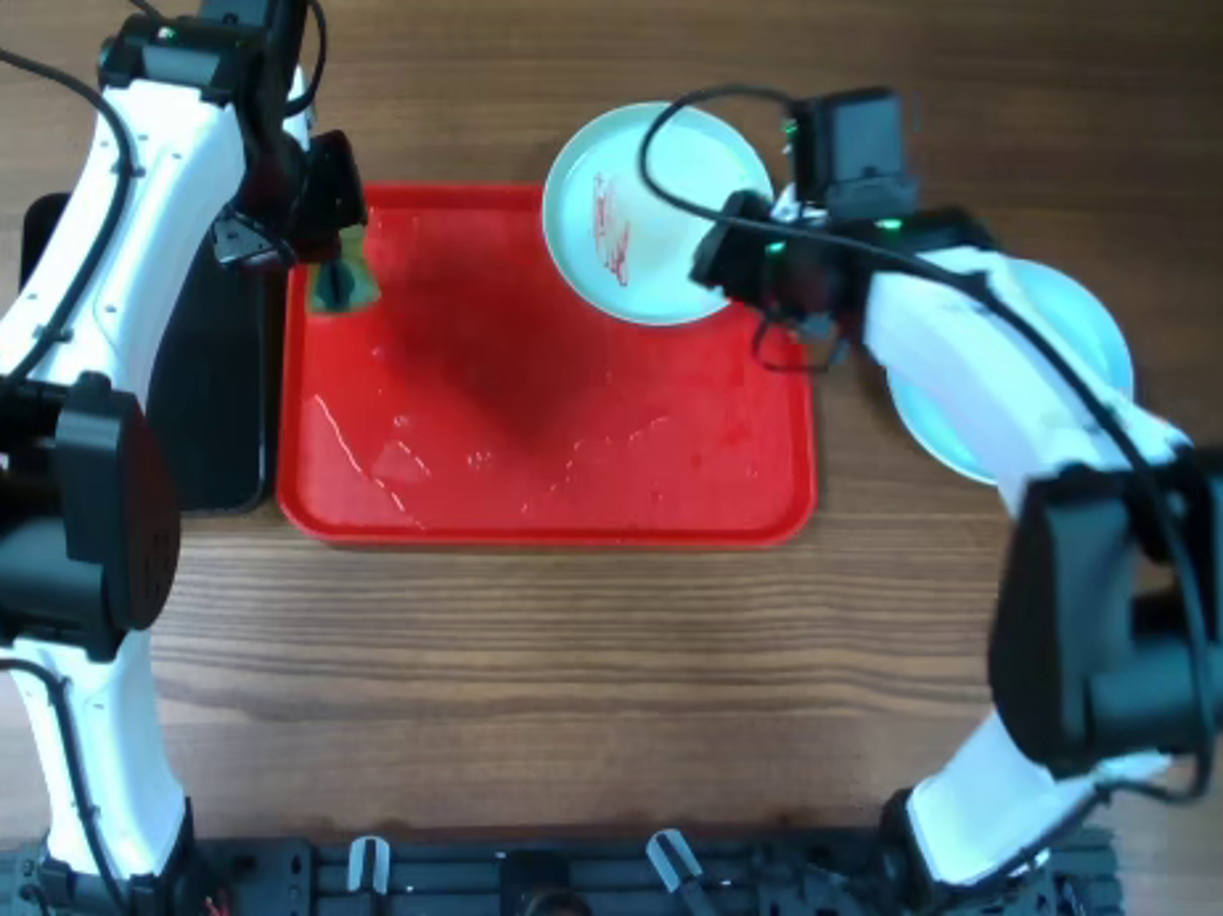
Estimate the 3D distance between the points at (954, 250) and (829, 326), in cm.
21.0
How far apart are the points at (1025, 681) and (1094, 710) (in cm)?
3.1
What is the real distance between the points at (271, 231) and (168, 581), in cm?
28.6
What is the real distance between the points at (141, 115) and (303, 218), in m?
0.195
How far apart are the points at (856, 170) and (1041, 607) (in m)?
0.298
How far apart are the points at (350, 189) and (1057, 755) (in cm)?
51.3
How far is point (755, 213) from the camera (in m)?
0.794
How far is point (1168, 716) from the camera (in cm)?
46.5
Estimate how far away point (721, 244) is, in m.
0.791
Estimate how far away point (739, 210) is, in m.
0.791
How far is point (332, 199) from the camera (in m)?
0.769
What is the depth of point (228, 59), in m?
0.594
